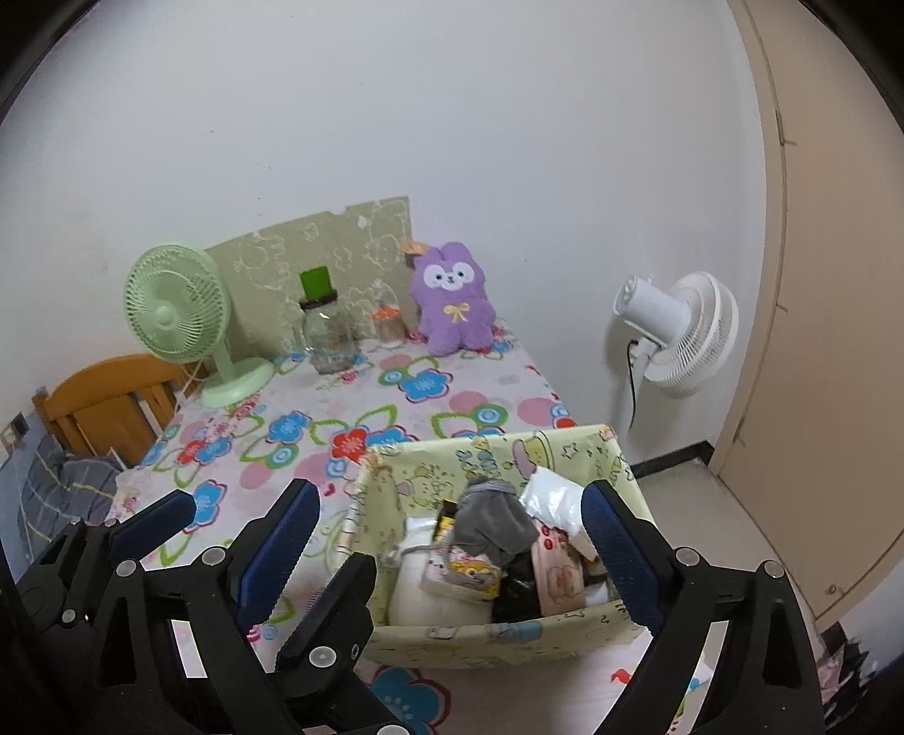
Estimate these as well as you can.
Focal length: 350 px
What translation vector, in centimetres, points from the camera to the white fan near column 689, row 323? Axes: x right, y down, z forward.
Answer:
(49.6, -13.4, 58.8)
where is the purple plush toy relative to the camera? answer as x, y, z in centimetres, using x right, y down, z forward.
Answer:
(-0.4, -18.4, 60.4)
